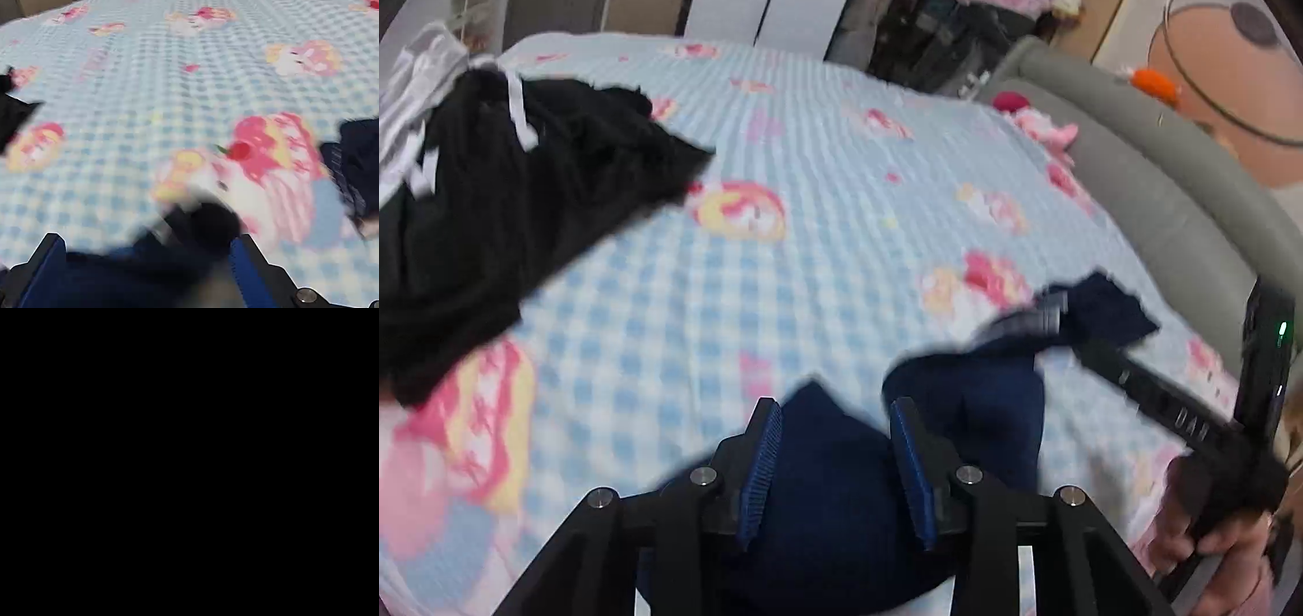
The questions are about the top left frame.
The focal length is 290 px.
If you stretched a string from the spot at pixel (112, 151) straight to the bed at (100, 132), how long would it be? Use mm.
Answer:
53
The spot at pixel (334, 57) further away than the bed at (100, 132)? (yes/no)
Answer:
Yes
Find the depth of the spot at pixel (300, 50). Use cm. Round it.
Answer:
51
